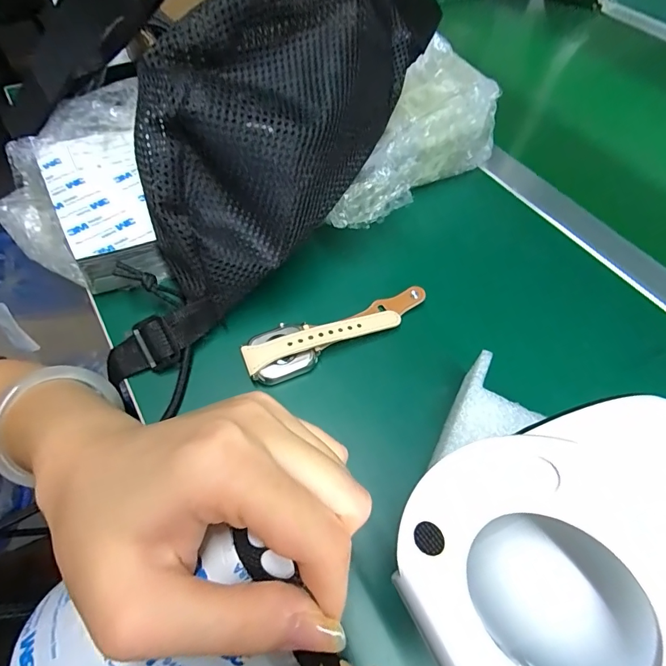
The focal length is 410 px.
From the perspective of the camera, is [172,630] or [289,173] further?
[289,173]

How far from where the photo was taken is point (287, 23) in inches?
9.10

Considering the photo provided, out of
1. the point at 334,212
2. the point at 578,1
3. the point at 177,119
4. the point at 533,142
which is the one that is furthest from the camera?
the point at 533,142

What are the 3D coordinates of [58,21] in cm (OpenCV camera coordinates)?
(-46.1, -52.2, 68.9)

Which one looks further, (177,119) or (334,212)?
(334,212)

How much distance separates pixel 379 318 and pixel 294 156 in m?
0.113

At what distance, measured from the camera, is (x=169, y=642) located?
98mm

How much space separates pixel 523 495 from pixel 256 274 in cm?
19.2

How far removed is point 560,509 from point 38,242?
13.18 inches

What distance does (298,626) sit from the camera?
0.346 feet

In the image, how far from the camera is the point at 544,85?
781mm

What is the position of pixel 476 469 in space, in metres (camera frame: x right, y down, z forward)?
(0.042, 0.039, 0.119)

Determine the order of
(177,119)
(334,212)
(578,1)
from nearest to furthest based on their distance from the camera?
(177,119), (334,212), (578,1)

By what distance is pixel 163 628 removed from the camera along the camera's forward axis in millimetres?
97

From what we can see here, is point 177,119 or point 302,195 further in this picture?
point 302,195

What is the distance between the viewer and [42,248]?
11.17 inches

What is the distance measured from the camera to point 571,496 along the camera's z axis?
10.4 cm

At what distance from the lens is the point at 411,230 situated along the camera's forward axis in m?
0.377

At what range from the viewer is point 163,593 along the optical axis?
9.9cm

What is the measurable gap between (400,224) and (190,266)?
0.205 meters

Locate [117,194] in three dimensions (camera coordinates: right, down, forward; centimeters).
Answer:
(-14.9, -9.6, 28.5)

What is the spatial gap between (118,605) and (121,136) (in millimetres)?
323

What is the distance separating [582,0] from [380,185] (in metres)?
0.666
